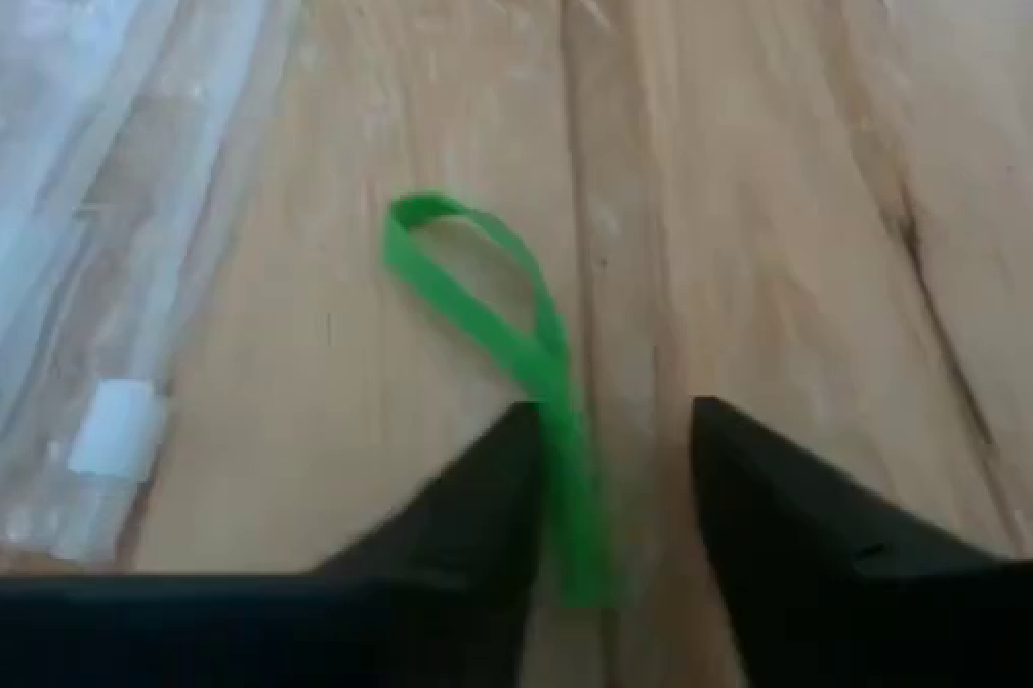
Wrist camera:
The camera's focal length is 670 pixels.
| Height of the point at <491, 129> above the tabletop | 0.0 cm |
